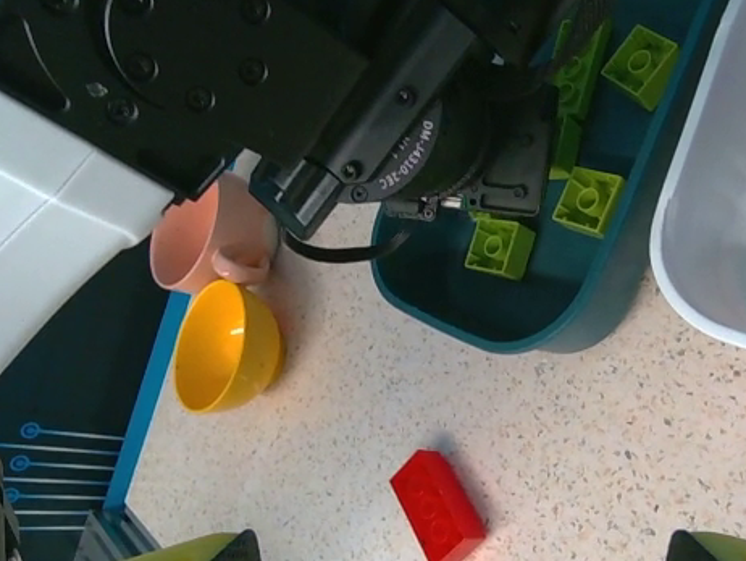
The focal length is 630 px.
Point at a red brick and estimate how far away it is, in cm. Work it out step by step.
Location: (438, 508)
Opposite edges: (413, 455), (464, 558)
Apparent span = sqrt((464 - 413)^2 + (558 - 455)^2) = 115 px
True span ≈ 6.7 cm
Distance = focal length * true span / apparent span = 630 * 6.7 / 115 = 36.7 cm
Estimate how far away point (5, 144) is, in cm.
13.5
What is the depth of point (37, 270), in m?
0.160
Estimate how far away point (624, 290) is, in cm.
31.2
